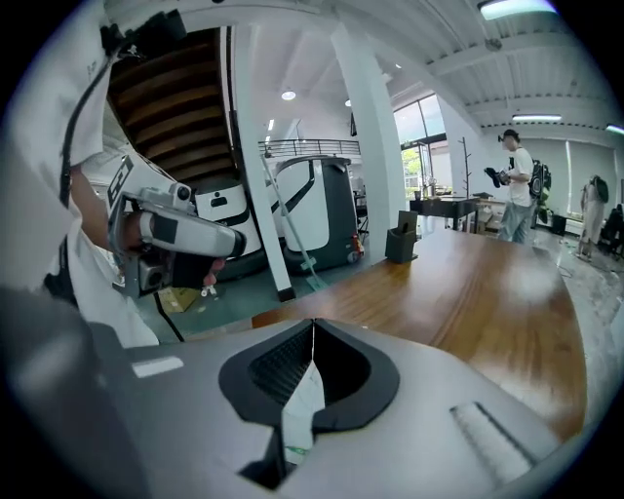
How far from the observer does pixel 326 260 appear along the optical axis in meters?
1.343

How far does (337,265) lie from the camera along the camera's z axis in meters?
1.383

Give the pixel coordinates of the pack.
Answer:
[303, 410]

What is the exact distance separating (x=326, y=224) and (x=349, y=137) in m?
6.942

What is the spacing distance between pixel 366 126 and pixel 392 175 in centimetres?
42.3

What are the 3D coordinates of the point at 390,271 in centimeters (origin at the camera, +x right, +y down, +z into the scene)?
(23.2, 7.4, 41.5)

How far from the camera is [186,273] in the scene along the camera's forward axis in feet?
0.438

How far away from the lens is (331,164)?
3.818ft

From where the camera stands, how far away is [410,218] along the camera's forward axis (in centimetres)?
40.9

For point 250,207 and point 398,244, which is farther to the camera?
point 250,207

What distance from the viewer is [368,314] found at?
280 mm

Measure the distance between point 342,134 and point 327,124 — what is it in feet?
2.857

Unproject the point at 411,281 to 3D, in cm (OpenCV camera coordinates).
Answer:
(26.1, 9.1, 34.6)

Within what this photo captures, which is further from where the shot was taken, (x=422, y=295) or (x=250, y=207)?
(x=250, y=207)

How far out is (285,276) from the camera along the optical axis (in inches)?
39.53

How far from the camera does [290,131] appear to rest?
16.896 feet

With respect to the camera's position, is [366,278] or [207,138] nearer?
[366,278]

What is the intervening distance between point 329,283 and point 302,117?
22.912 feet
